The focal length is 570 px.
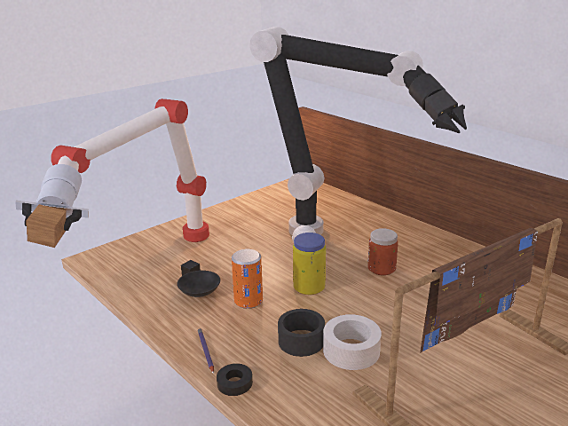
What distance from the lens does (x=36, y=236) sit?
1.082m

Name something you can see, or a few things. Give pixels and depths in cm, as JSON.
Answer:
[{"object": "jar", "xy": [309, 264], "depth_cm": 129.3}, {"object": "bowl", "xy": [199, 283], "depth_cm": 138.3}]

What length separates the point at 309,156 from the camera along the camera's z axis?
4.991 ft

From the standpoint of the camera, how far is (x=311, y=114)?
1891mm

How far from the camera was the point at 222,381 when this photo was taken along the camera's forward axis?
3.461ft

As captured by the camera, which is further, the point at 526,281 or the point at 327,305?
the point at 327,305

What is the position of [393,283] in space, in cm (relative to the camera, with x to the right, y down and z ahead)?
(26.6, 17.1, 137.2)

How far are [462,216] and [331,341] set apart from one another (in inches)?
25.49

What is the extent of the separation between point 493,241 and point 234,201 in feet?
2.608

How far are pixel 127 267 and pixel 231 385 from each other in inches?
21.59

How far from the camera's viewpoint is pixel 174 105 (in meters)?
1.370

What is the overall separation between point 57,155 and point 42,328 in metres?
1.254

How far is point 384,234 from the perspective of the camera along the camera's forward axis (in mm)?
1386

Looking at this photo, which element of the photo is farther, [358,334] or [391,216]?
[391,216]

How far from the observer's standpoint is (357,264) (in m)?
1.458

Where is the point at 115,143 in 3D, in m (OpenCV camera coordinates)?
(-0.383, -0.159, 1.312)

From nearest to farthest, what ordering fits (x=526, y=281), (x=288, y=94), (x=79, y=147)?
(x=526, y=281)
(x=79, y=147)
(x=288, y=94)

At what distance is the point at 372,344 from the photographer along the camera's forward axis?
1.093m
